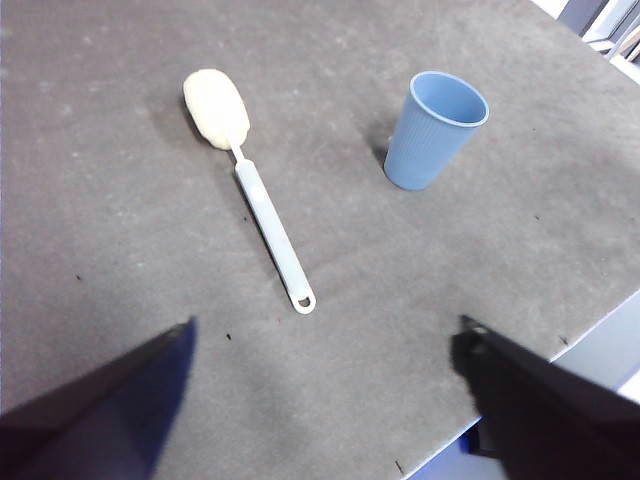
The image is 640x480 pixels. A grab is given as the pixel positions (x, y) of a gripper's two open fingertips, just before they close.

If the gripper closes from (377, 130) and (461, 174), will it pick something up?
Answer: No

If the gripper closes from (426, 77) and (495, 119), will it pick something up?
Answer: No

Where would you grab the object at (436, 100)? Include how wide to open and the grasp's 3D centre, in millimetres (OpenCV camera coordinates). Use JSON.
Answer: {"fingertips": [[398, 99], [476, 141]], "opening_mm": 90, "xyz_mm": [111, -122, 462]}

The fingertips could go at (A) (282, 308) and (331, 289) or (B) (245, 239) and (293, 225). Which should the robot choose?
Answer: B

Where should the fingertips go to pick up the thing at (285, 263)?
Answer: [[249, 237], [289, 227]]

